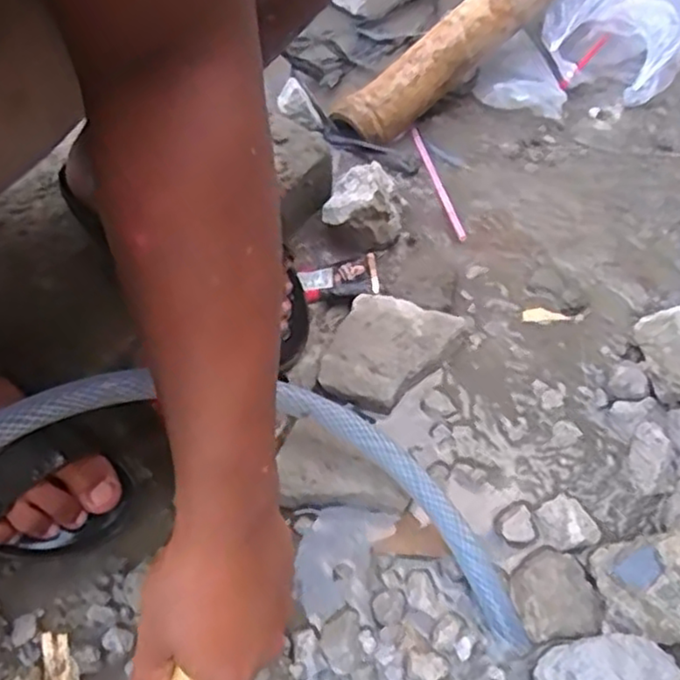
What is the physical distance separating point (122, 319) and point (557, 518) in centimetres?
35.2

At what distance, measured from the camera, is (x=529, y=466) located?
0.516 m

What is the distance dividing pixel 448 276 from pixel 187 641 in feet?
1.270

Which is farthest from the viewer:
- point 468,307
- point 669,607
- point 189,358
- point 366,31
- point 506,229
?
point 366,31

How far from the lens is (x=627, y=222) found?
669 mm

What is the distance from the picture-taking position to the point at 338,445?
0.486 meters

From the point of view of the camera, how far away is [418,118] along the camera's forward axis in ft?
2.577

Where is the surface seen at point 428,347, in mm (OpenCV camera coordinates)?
(71, 6, 550)

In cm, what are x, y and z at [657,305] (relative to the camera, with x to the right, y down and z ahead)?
(28.2, -3.0, 60.7)

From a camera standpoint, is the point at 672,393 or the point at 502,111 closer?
the point at 672,393

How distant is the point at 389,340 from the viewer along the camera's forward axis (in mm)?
553

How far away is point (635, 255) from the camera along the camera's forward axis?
2.127 ft

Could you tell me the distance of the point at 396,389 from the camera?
20.98 inches

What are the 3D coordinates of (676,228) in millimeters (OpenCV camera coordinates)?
(332, -110, 674)

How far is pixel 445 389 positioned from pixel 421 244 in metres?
0.167

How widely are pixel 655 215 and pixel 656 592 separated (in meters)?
0.389

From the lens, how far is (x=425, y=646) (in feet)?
1.450

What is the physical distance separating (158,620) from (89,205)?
0.332 metres

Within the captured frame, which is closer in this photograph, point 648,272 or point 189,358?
point 189,358

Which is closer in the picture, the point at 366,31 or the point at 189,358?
the point at 189,358

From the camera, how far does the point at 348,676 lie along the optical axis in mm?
428

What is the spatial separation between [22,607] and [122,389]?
0.172 metres

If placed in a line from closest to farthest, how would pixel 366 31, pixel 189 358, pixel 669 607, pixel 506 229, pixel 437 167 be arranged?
pixel 189 358 < pixel 669 607 < pixel 506 229 < pixel 437 167 < pixel 366 31
